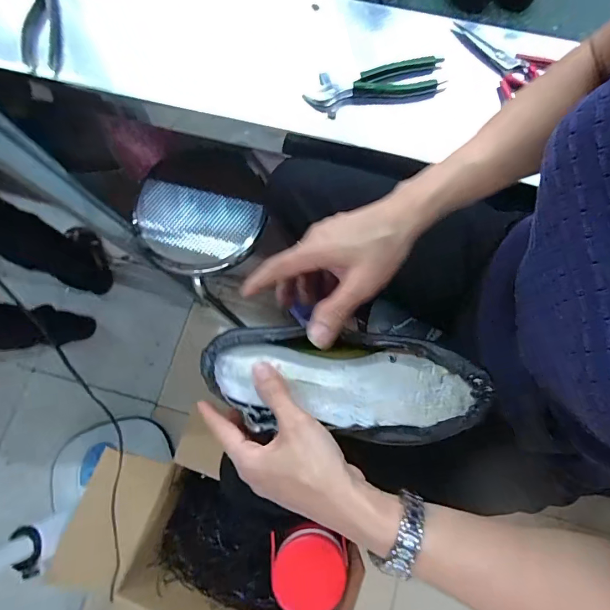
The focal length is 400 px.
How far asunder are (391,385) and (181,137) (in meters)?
0.877

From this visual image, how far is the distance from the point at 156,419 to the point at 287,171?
926mm

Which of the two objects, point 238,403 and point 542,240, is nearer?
point 542,240

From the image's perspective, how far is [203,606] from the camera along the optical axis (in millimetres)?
993

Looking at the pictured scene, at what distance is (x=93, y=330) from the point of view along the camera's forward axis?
1.302m

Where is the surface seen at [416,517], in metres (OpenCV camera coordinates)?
(0.073, 0.136, 0.252)

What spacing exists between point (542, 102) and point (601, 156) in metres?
0.150

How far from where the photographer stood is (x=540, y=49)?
0.517 metres

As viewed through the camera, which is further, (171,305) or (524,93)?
(171,305)

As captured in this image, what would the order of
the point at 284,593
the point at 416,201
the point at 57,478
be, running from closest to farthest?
1. the point at 416,201
2. the point at 284,593
3. the point at 57,478

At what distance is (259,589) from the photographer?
3.185ft

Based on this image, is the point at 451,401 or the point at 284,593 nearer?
the point at 451,401

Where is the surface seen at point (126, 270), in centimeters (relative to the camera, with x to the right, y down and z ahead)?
(-54.5, -11.0, 132.0)

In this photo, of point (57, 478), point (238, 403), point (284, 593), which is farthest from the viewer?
point (57, 478)

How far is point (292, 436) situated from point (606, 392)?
190mm

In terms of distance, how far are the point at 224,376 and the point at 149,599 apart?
917 millimetres

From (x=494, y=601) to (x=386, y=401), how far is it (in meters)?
0.140

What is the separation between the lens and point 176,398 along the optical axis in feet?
4.093

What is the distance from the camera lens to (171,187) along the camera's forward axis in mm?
837

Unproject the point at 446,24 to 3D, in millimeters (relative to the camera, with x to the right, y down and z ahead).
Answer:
(196, -385, 520)

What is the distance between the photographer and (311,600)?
0.801m

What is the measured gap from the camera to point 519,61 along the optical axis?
49.2cm

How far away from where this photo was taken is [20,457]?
1247mm
